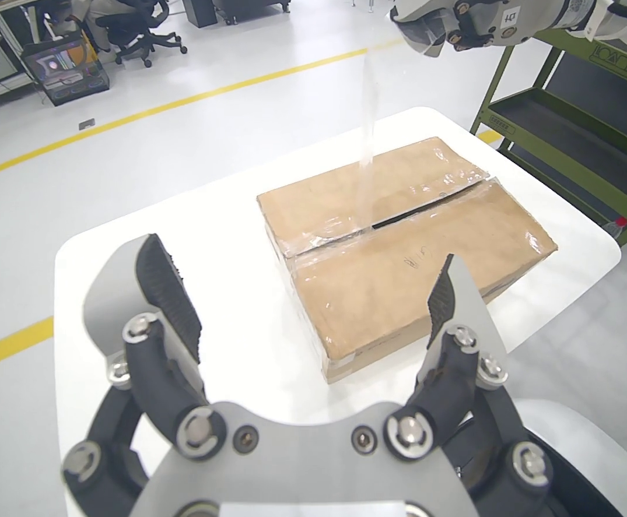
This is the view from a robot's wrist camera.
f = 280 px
### Which object lies further away from the lens, the dark slit near [412, 211] or the brown cardboard box near [365, 284]?
(A) the brown cardboard box
(B) the dark slit
(B) the dark slit

### Which of these two is further from the camera: pixel [28, 201], the green metal shelf cart near [587, 131]?
(A) the green metal shelf cart near [587, 131]
(B) pixel [28, 201]
(B) pixel [28, 201]

### From where this photo was taken, how far away is pixel [153, 162]?
(A) 79 centimeters
(B) 162 centimeters
(B) 162 centimeters

### Depth estimate for pixel [374, 260], please.
(A) 32 centimeters
(B) 19 centimeters
(A) 32 centimeters

### Camera-to-pixel [299, 92] range?
(A) 203 centimeters
(B) 28 centimeters
(C) 105 centimeters
(D) 54 centimeters
(A) 203 centimeters

### Is pixel [177, 88] more than 300 centimeters from where the picture was taken?
(A) Yes
(B) No
(B) No

### Of pixel [447, 303] and pixel [336, 68], which has the smaller depth?
(A) pixel [336, 68]
(B) pixel [447, 303]
(B) pixel [447, 303]

